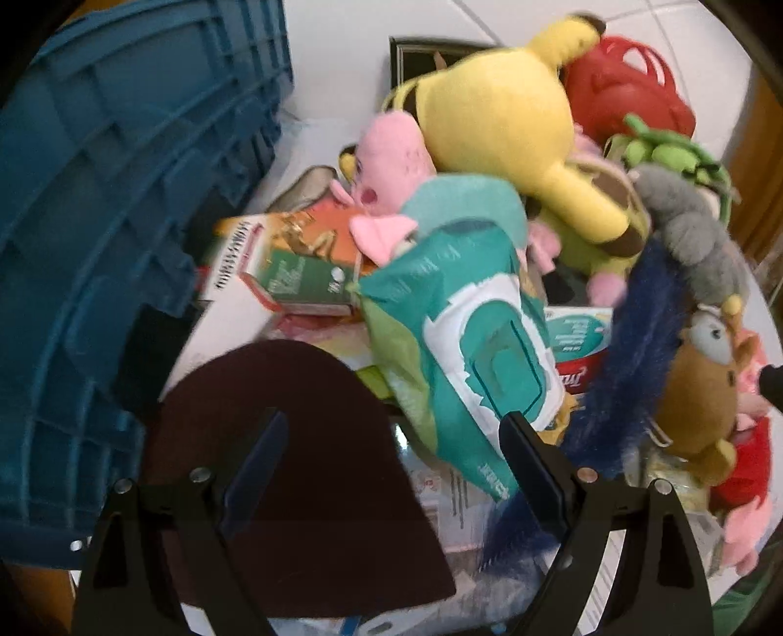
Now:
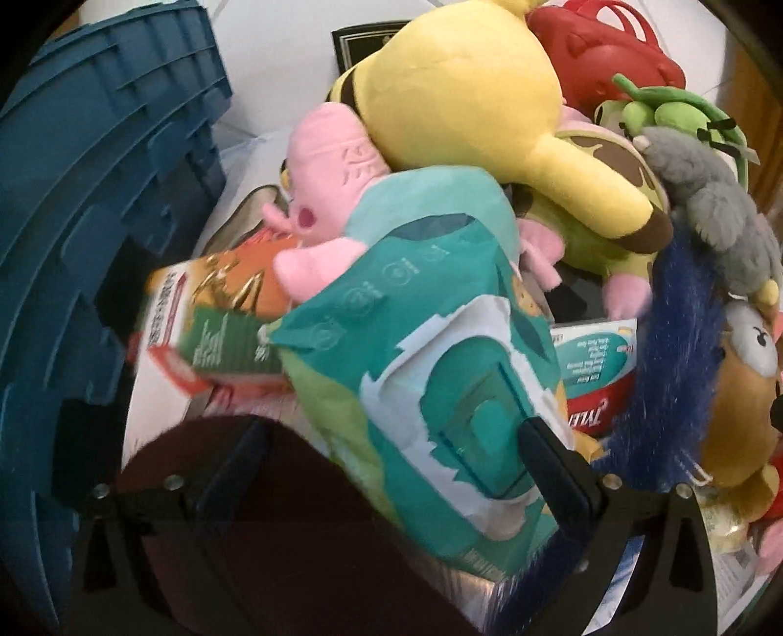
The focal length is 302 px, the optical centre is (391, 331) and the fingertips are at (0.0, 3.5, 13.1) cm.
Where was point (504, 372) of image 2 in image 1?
[516, 329]
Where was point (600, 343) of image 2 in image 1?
[582, 323]
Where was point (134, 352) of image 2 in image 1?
[201, 281]
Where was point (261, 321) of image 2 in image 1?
[335, 265]
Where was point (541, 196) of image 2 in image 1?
[547, 207]
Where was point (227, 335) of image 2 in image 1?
[304, 273]
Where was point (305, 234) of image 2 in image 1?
[366, 208]
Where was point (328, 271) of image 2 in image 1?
[390, 237]
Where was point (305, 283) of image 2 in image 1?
[373, 243]
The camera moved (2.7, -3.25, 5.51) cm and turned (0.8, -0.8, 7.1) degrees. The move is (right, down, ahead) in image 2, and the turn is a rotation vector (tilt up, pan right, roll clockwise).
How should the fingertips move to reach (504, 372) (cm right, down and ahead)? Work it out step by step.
Match in image 1: (516, 329)
Lens distortion: too large to triangulate
Depth: about 9.8 cm
Right of the camera: about 3.9 cm
Down from the camera: about 1.4 cm
From the fingertips = (right, down, depth) - fingertips = (3.9, 1.4, 9.8) - (0.0, 3.5, 13.1) = (3.9, -2.1, -3.3) cm
Between the fingers? no
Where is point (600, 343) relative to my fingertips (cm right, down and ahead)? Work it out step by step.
Match in image 1: (582, 323)
Lens distortion: too large to triangulate
Depth: about 14.2 cm
Right of the camera: about 11.9 cm
Down from the camera: about 0.7 cm
From the fingertips = (right, down, depth) - fingertips = (11.9, 0.7, 14.2) - (0.0, 3.5, 13.1) = (11.9, -2.8, 1.1) cm
Between the fingers? no
